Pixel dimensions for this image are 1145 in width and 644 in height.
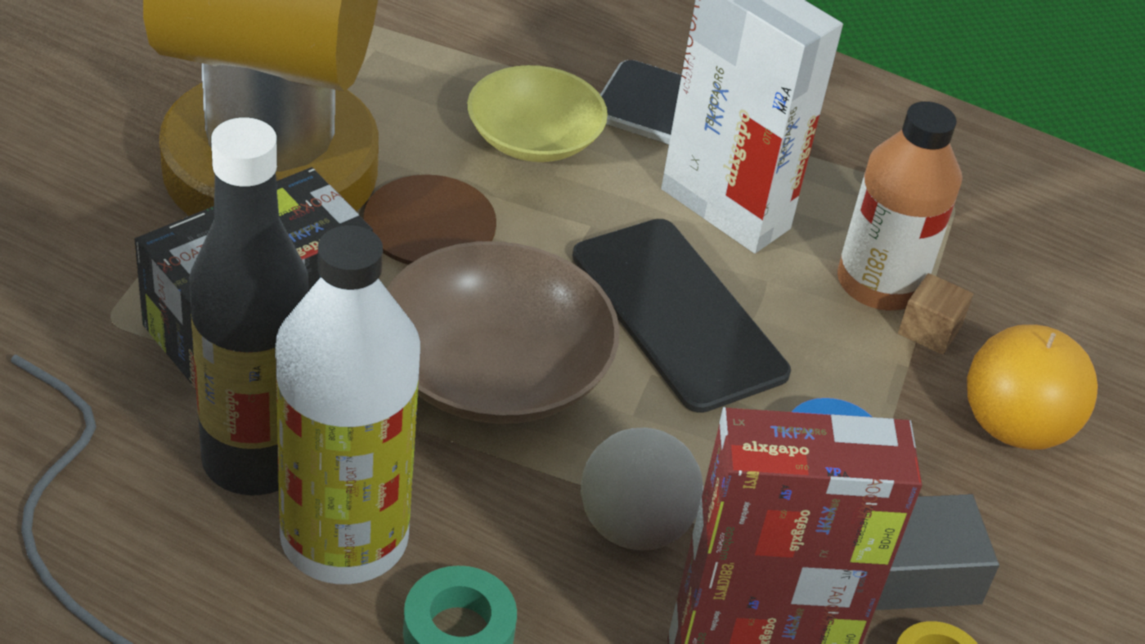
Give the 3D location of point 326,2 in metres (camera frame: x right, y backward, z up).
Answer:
(-0.140, -1.025, 0.182)

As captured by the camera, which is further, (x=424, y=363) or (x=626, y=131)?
(x=626, y=131)

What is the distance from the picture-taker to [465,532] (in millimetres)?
991

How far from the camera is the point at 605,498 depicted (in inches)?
37.62

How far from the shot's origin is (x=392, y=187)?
117.8cm

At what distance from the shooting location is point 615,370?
3.570ft

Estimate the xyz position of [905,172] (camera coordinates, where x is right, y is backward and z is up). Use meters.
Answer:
(0.200, -1.081, 0.090)

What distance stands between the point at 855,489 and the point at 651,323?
0.321 meters

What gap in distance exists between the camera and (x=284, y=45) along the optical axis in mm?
1040

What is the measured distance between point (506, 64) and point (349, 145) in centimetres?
18.1

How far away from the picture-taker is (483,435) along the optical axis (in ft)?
3.416

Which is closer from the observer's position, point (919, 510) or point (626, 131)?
point (919, 510)

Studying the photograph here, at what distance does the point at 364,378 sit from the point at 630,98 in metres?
0.472

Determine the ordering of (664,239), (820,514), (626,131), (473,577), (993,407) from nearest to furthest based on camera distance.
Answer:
(820,514) → (473,577) → (993,407) → (664,239) → (626,131)

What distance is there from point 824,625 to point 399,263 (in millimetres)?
392

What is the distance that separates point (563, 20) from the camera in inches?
52.57

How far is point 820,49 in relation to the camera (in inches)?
42.29
